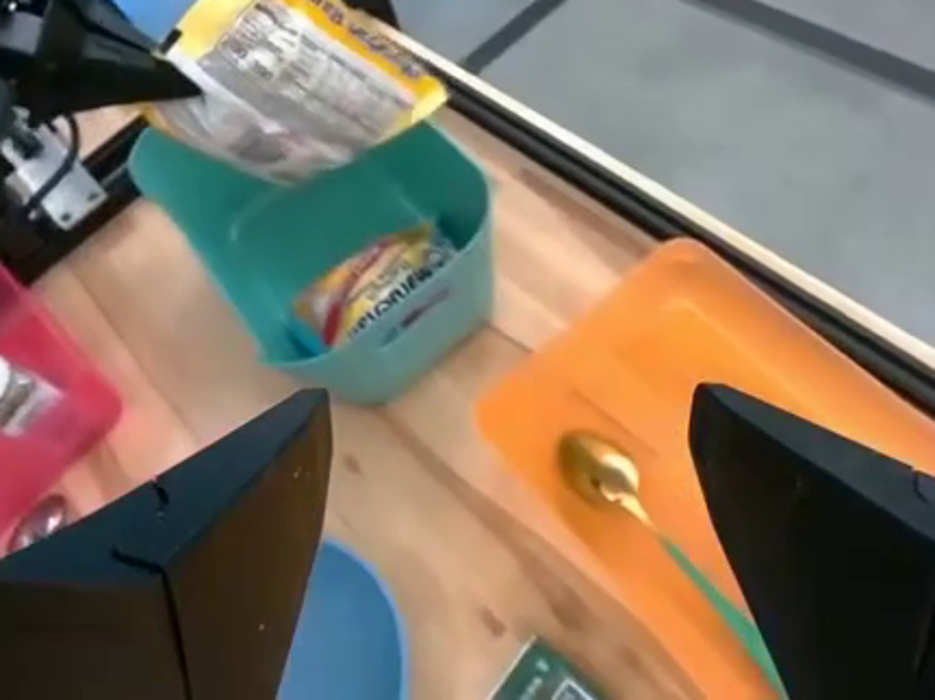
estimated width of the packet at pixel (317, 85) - 11cm
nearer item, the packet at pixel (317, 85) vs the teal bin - the packet
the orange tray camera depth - 50cm
